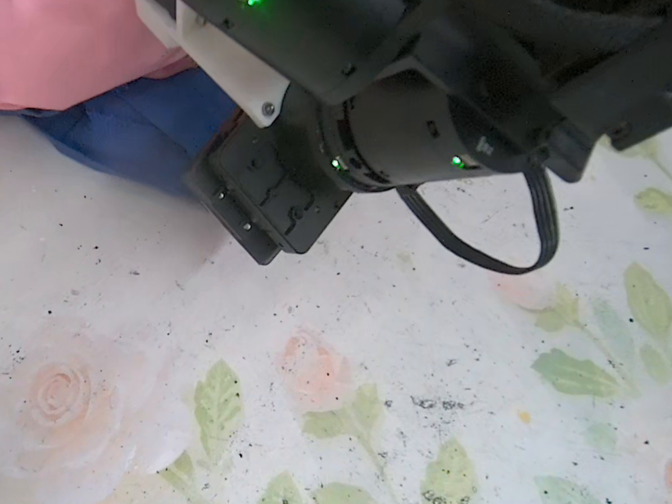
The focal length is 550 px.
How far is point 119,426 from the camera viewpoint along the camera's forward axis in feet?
0.934

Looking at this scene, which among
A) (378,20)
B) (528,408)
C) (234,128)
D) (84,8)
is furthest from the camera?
(528,408)

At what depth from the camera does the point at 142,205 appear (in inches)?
14.27

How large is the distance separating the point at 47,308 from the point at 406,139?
0.226 metres

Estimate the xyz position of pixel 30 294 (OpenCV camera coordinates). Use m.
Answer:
(-0.186, 0.023, 0.305)

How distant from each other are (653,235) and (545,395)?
6.41 inches

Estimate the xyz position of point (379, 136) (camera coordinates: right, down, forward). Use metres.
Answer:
(0.013, -0.039, 0.222)

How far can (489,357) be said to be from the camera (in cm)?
38.4

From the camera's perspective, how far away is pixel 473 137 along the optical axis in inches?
7.82

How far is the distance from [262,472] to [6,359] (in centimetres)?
16.1

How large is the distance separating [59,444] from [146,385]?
5.8 cm

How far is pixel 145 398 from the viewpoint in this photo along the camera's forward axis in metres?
0.297

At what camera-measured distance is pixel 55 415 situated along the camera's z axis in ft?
0.904

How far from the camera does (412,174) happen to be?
228 millimetres

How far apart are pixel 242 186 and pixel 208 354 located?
0.344 feet

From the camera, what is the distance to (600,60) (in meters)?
0.171

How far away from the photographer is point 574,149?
0.202 metres

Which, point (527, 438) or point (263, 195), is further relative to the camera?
point (527, 438)

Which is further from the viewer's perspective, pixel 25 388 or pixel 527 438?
pixel 527 438

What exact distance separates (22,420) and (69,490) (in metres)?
0.047

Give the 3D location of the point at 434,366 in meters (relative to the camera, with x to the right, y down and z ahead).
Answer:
(0.057, 0.068, 0.368)

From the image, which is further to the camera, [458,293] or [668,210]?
[668,210]

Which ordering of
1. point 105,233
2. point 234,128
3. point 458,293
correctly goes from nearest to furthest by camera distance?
point 234,128
point 105,233
point 458,293
